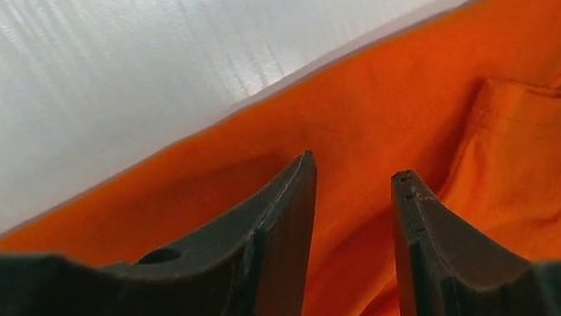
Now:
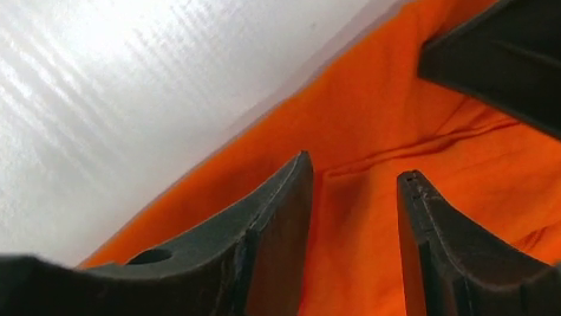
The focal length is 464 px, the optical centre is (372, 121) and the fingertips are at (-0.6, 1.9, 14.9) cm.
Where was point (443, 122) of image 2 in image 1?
[557, 75]
